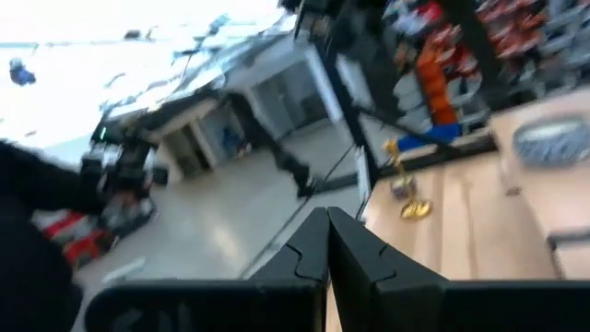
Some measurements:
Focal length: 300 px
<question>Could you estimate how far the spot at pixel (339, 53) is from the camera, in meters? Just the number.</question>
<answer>0.387</answer>
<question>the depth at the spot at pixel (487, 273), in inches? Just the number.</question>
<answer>15.6</answer>
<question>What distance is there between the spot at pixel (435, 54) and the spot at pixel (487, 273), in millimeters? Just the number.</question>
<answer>2493</answer>
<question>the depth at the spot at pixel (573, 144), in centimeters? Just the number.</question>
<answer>27.3</answer>
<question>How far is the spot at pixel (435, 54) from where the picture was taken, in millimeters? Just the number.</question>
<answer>2452</answer>
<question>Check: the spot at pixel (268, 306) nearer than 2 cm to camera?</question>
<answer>No</answer>
